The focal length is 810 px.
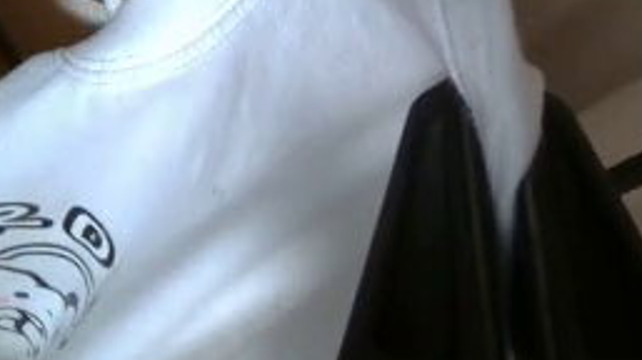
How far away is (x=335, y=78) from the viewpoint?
6.30 inches

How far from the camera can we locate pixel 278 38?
17.0 centimetres

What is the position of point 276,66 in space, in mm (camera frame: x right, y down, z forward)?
(-9, -24, 172)

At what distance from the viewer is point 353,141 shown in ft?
0.52

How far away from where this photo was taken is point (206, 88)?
7.31 inches

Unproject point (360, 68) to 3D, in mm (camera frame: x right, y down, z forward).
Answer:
(8, -21, 154)

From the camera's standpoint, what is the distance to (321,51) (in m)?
0.16

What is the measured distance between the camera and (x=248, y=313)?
0.18 m

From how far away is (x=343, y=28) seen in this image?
0.16 m

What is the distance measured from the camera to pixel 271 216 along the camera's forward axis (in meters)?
0.17

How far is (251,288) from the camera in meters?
0.18

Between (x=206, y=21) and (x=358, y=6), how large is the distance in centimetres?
4.3

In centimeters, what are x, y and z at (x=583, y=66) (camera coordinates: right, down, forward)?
(26.2, -11.3, 76.5)
